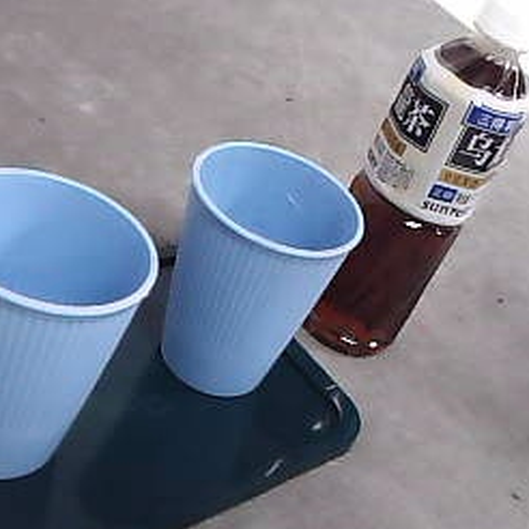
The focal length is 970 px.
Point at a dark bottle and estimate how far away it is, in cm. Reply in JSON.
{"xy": [459, 110], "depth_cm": 46.5}
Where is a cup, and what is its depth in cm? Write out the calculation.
Location: (41, 267)
Endpoints: (32, 469), (46, 173)
Size in pixels = √((46 - 32)² + (469 - 173)²) = 296 px
Physical size ≈ 12.3 cm
Distance from the camera = focal length × physical size / size in pixels = 970 × 12.3 / 296 = 40.3 cm
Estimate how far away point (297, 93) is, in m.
0.80
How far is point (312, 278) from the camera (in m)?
0.44
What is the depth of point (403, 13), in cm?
103.6
